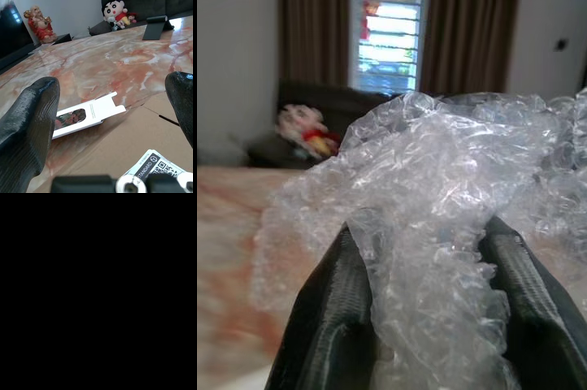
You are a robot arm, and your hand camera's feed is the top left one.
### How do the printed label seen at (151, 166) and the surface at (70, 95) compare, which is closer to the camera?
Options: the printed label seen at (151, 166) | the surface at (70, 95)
the printed label seen at (151, 166)

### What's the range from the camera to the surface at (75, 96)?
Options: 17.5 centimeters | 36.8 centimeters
36.8 centimeters

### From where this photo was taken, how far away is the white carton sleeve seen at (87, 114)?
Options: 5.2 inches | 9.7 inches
9.7 inches

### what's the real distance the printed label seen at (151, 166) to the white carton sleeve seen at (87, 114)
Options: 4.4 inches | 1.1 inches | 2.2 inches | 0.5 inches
4.4 inches

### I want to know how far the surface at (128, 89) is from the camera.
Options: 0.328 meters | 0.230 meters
0.328 meters

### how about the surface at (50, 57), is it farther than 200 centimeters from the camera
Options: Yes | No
No

